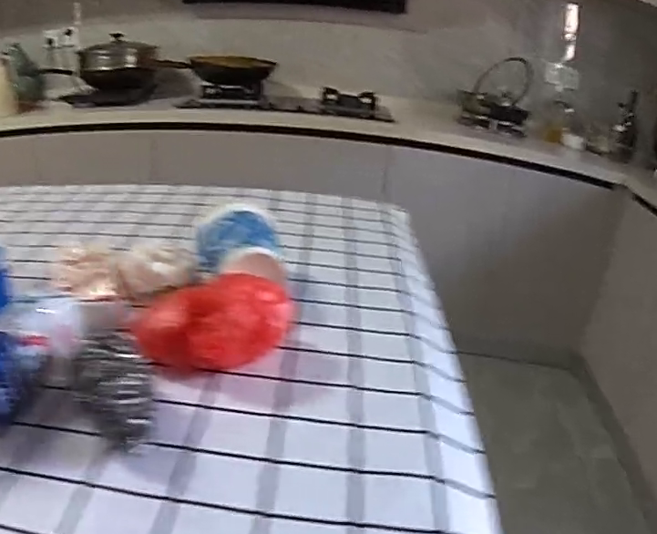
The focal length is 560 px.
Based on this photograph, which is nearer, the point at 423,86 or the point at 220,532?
the point at 220,532

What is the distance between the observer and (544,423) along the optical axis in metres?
1.696

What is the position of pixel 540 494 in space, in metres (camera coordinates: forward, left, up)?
(1.395, -0.620, -0.594)

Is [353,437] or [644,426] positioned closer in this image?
[353,437]

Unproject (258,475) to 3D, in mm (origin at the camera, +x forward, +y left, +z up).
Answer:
(276, 36, -109)

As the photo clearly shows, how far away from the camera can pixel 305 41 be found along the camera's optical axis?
2.057 meters

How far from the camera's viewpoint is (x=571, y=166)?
173.1 centimetres

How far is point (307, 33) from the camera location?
2.047m

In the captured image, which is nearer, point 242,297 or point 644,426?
point 242,297

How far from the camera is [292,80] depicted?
2126 millimetres

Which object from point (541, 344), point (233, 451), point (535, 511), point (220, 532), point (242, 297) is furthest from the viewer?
point (541, 344)

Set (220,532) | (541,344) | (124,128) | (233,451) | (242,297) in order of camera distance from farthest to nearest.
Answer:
(541,344) → (124,128) → (242,297) → (233,451) → (220,532)

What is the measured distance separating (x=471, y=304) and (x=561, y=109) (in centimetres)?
88.1

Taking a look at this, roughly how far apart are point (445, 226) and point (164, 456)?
1.635 metres

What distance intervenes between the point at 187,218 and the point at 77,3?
1896 mm

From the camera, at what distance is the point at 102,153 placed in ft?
5.676

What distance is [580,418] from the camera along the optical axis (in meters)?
1.737

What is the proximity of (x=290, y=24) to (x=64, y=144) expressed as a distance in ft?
3.146

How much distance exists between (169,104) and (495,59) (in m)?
1.247

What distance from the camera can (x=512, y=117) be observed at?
192.3 cm

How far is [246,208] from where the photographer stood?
1.576 ft

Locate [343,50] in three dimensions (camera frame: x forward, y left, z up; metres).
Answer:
(2.073, -0.088, 0.849)

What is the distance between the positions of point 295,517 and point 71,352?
6.80 inches
